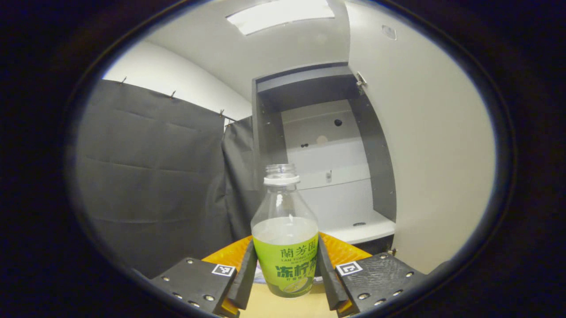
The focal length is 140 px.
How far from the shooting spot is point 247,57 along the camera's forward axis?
142.8cm

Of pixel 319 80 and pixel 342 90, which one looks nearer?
pixel 319 80

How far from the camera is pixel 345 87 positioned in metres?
0.479

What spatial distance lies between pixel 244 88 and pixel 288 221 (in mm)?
2577

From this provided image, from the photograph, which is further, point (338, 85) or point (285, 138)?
point (285, 138)

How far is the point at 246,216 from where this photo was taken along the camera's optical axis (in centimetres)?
99.1

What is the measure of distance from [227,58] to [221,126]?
1.257 metres

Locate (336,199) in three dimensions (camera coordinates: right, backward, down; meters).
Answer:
(0.247, -0.592, 0.202)

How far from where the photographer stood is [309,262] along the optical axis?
0.098m

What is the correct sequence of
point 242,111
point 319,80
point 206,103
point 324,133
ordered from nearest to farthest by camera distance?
point 319,80
point 324,133
point 206,103
point 242,111

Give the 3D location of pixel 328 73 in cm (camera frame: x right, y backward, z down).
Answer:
(16.4, -39.4, -35.3)

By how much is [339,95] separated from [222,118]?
1195 millimetres

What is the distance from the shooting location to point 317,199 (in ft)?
2.024

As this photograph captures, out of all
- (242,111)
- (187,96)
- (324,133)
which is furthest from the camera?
(242,111)

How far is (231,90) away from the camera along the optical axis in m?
2.023

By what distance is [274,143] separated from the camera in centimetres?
54.0

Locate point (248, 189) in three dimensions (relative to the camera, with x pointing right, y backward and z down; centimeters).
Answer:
(-26.3, -103.9, 25.0)

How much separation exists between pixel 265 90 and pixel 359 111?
400 millimetres

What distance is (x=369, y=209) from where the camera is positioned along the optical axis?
538 mm

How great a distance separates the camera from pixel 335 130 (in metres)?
0.641

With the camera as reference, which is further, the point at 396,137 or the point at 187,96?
the point at 187,96

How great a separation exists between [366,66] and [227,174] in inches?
46.91

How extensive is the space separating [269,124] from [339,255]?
52.0 centimetres
